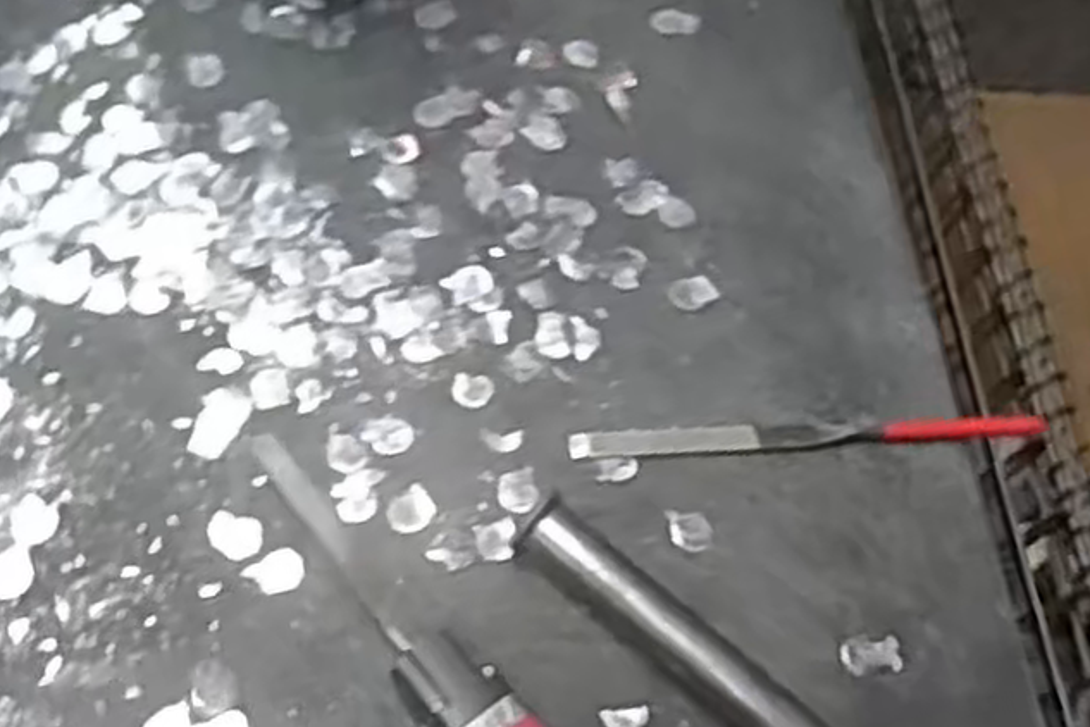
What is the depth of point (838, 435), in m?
0.450
